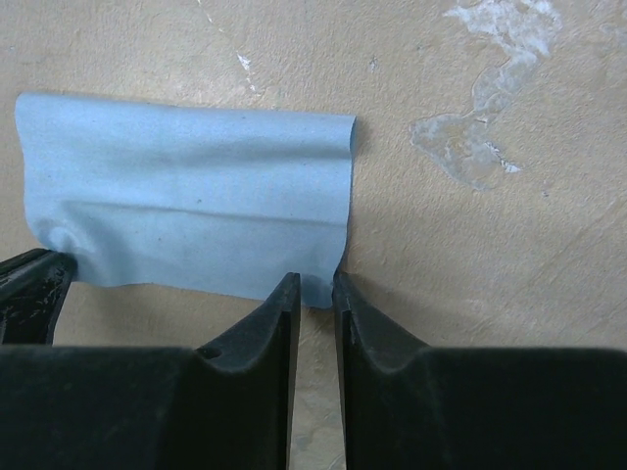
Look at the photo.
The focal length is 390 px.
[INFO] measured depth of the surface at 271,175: 146 millimetres
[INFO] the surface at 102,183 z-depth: 160 millimetres
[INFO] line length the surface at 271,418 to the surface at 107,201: 134 millimetres
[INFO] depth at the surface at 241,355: 73 millimetres
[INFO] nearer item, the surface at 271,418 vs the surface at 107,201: The surface at 271,418
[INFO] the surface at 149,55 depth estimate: 143 millimetres
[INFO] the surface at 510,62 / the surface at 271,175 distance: 88 millimetres
